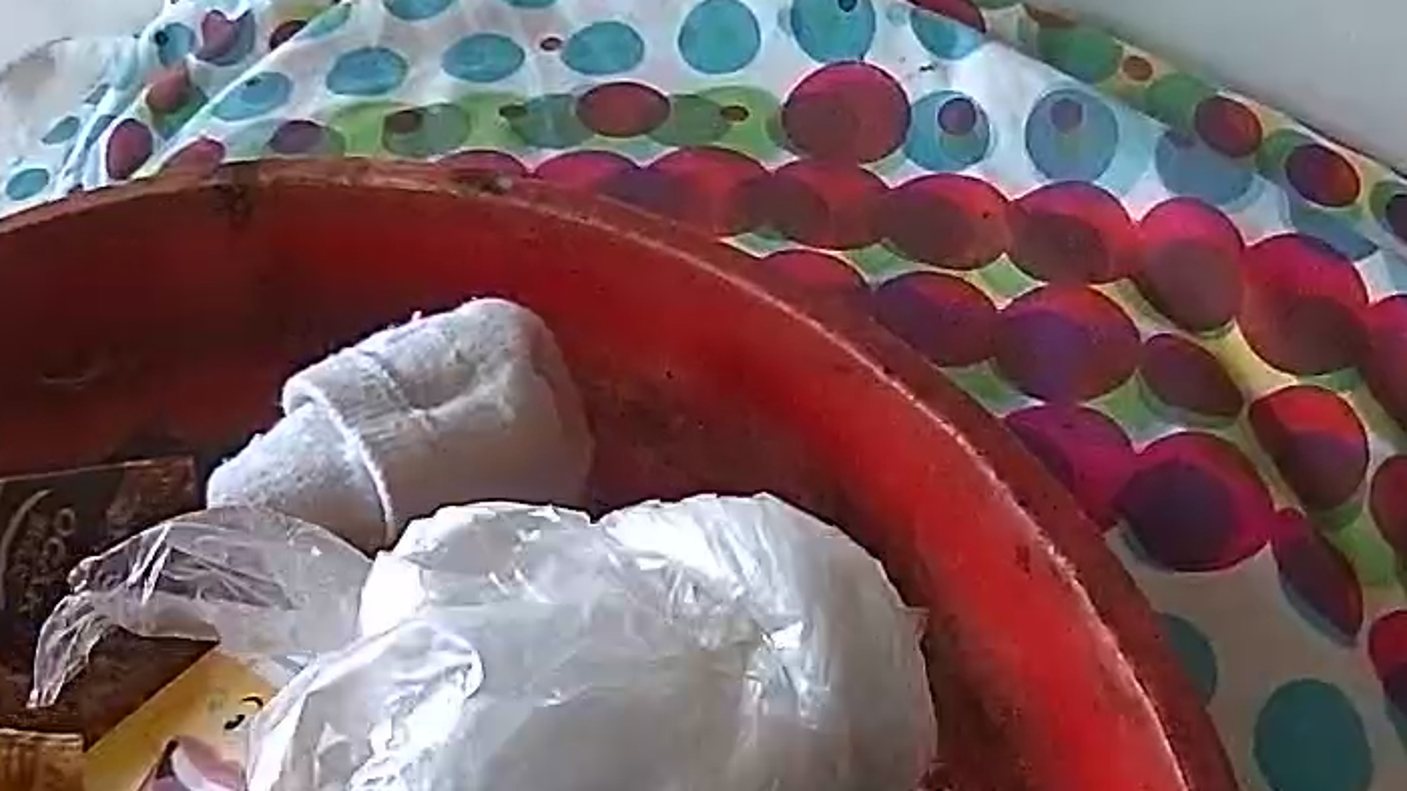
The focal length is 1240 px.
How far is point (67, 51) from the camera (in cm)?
63.2
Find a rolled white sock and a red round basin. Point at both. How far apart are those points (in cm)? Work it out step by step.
Rolled white sock: pixel (422, 396), depth ≈ 20.6 cm
Red round basin: pixel (1088, 567), depth ≈ 17.8 cm
Difference in the image plane ≈ 10.8 cm
Depth difference = 20.6 − 17.8 = 2.8 cm
Straight-line distance = √(difference in the image plane² + depth difference²) = √(10.8² + 2.8²) = 11.2 cm
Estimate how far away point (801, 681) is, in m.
0.102
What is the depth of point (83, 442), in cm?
24.8
